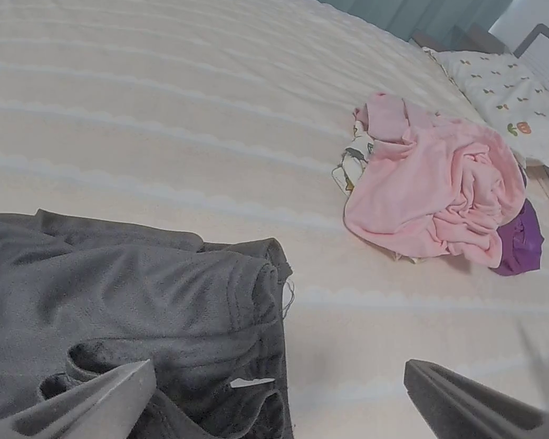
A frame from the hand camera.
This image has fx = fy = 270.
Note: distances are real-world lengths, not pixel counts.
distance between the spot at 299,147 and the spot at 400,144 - 11 centimeters
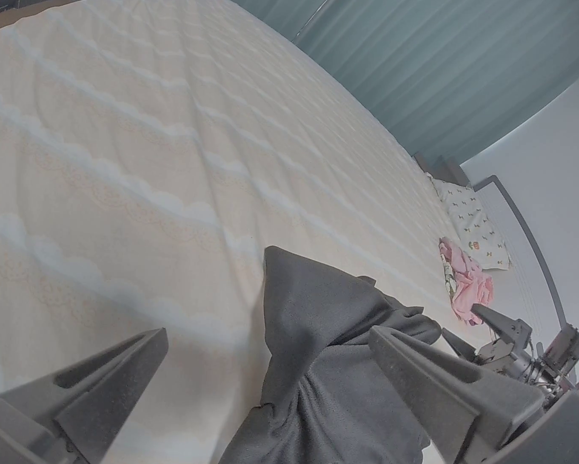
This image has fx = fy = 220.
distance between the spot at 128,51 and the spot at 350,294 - 39 centimeters
